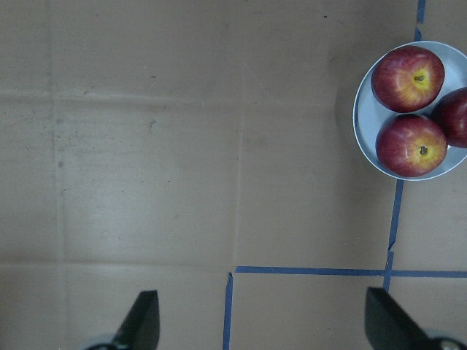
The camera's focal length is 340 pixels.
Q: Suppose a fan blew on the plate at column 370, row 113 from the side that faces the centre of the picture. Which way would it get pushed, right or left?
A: right
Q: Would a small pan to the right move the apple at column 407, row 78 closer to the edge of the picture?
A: no
